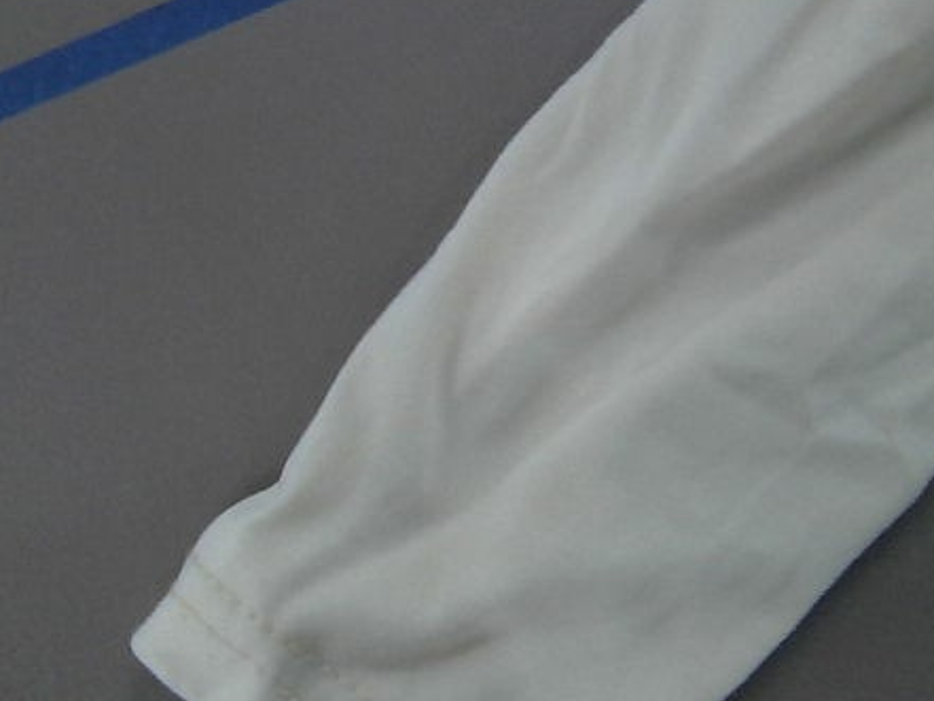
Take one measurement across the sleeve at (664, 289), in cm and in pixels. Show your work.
True size ~ 9.4 cm
Edge pixels: (501, 154), (913, 497)
Size in the image = sqrt((913 - 501)**2 + (497 - 154)**2) = 536 px
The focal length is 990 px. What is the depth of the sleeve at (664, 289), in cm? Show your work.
Distance from the camera = focal length * true size / size in the image = 990 * 9.4 / 536 = 17.4 cm
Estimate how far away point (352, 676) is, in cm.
16.0
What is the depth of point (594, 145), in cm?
18.1
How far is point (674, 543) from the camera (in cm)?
16.6
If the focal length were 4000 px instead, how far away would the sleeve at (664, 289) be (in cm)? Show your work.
Distance from the camera = focal length * true size / size in the image = 4000 * 9.4 / 536 = 70.1 cm
